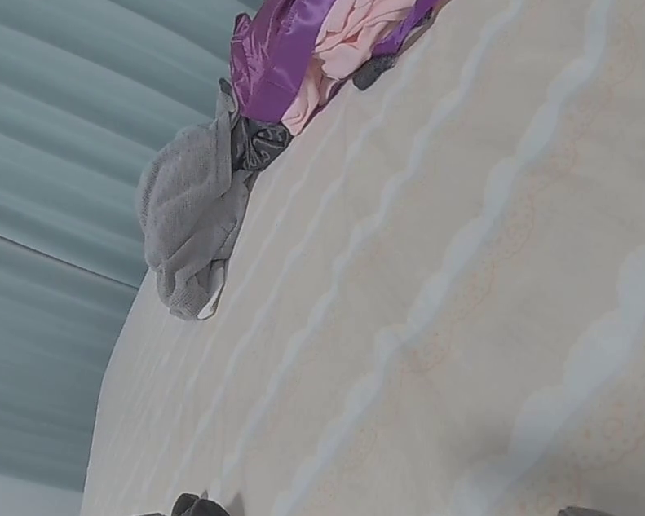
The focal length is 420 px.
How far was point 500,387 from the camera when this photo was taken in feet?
0.42

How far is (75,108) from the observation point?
139.5 cm

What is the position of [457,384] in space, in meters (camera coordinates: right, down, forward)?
(0.048, 0.045, 0.143)

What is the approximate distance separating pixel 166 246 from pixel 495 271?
403 millimetres

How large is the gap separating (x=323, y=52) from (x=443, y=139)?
21.1cm

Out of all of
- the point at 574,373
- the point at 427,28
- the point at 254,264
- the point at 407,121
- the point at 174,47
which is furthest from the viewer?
the point at 174,47

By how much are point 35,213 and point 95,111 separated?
0.47 metres

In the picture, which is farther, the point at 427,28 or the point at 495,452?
the point at 427,28

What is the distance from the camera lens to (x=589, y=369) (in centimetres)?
10.3

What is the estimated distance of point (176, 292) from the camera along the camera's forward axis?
0.45 metres

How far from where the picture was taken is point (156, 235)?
477mm

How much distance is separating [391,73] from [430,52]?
0.04 m

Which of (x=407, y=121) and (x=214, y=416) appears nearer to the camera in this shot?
(x=407, y=121)

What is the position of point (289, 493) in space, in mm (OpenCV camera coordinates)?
(-19, 124, 203)

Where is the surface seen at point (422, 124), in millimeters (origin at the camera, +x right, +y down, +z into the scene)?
(57, -78, 238)

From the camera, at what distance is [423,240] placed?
7.62 inches

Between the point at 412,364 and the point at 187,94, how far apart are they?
1.55m

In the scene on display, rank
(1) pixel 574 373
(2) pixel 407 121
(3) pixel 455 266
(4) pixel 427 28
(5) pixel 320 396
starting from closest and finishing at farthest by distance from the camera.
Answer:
(1) pixel 574 373, (3) pixel 455 266, (5) pixel 320 396, (2) pixel 407 121, (4) pixel 427 28

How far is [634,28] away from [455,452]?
17.6 centimetres

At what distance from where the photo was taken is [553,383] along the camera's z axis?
0.11 meters

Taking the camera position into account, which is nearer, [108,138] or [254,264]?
[254,264]

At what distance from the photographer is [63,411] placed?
1928 mm

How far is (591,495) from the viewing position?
86 mm
